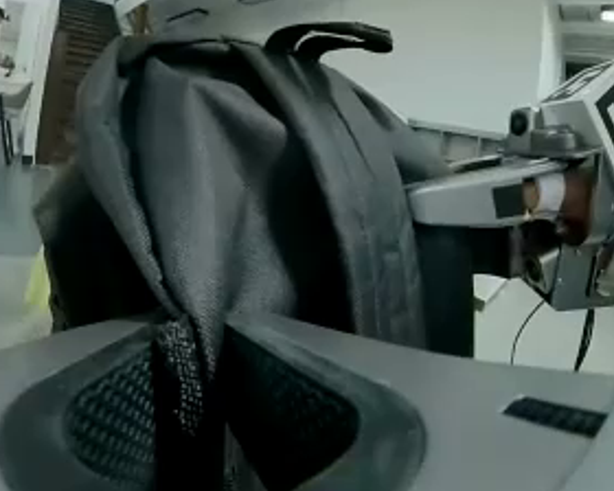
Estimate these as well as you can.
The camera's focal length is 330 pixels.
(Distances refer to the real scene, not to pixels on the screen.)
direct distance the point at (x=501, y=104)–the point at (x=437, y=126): 0.51 m
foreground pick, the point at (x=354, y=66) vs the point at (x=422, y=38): the point at (x=422, y=38)
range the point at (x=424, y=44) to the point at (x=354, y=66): 0.73 m
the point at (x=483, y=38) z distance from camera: 2.21 m
